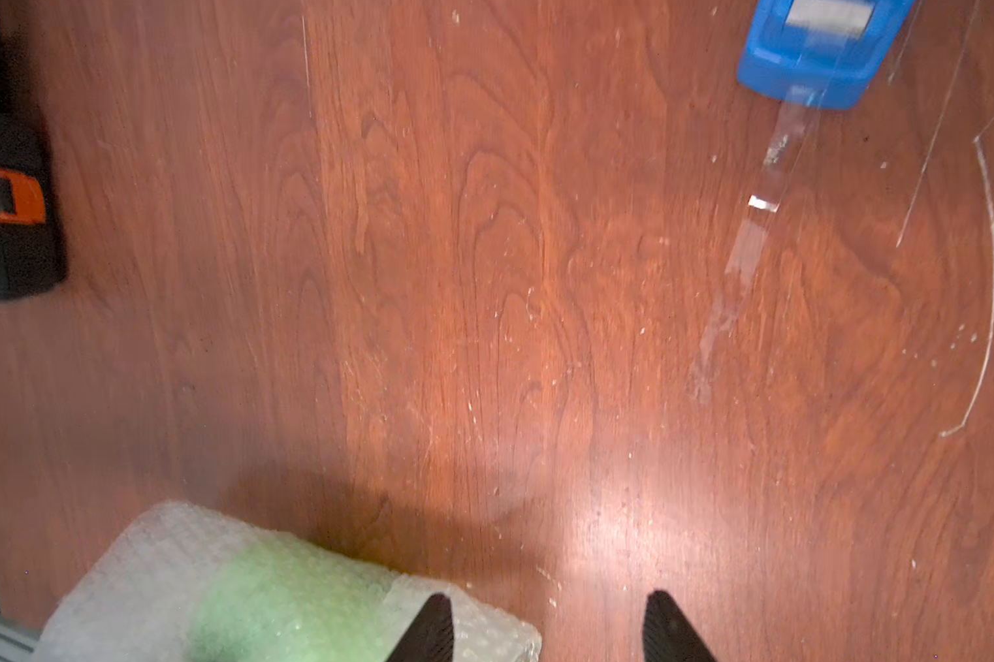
Input: Would lining up on the bubble wrap at (204, 590) mean heading right?
[A] No
[B] Yes
Output: [A]
Input: Moving forward 190 millimeters along where it's aimed, does the hand stay short of the bubble wrap at (204, 590)?
[A] No
[B] Yes
Output: [A]
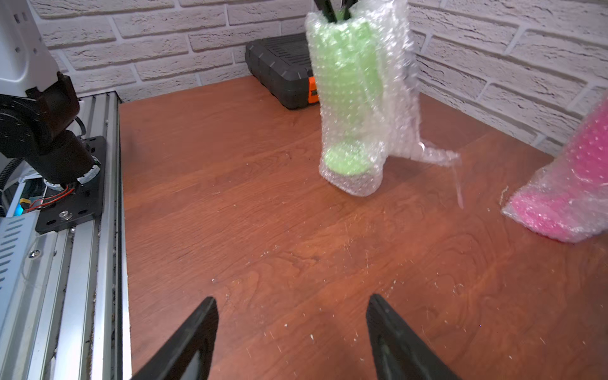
Input: Would lining up on the bubble wrap at (362, 49) mean heading right?
[A] No
[B] Yes
Output: [B]
Input: Moving forward 67 millimeters along where it's aimed, does the hand stay short of the bubble wrap at (362, 49)?
[A] No
[B] Yes
Output: [B]
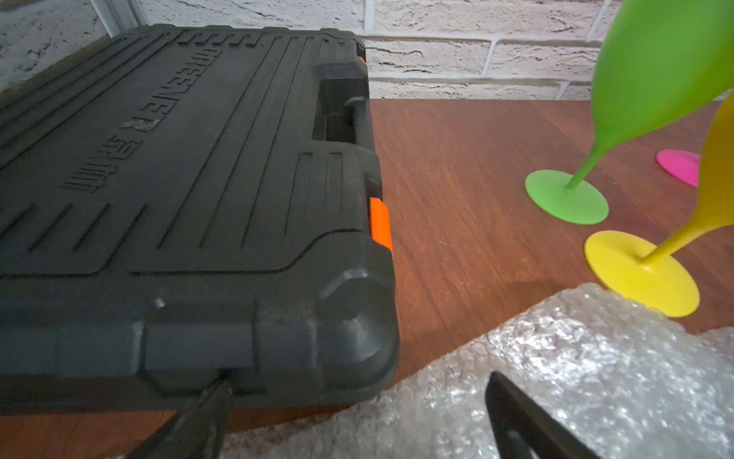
Input: Would lining up on the bubble wrap at (633, 381) mean heading right?
[A] No
[B] Yes
Output: [B]
Input: Moving forward 60 millimeters along where it's aimed, does the hand stay short of the bubble wrap at (633, 381)?
[A] No
[B] Yes
Output: [A]
